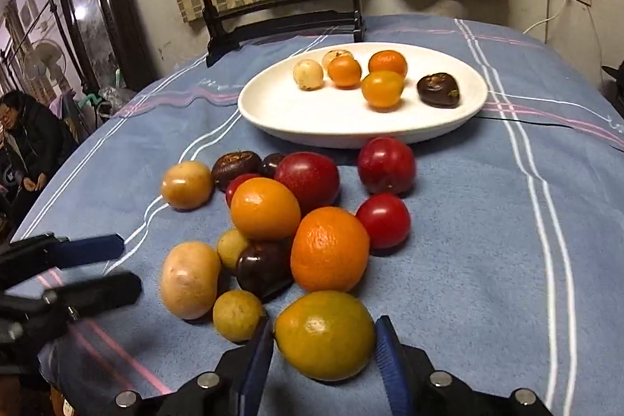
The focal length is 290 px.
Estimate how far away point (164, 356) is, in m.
0.138
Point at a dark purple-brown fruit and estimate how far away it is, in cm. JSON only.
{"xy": [230, 166], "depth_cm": 20.9}
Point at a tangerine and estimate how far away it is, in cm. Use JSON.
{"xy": [344, 69], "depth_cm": 27.7}
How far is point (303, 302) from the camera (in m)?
0.117
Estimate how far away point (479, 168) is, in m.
0.189
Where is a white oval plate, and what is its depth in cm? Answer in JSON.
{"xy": [328, 116], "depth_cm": 26.3}
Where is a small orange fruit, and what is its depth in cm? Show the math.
Position in the image: (331, 243)
Edges: (292, 248), (369, 249)
Size in the image = √((369 − 292)² + (249 − 248)²) = 77 px
Physical size ≈ 3.6 cm
Depth = focal length × physical size / size in the image = 290 × 3.6 / 77 = 13.6 cm
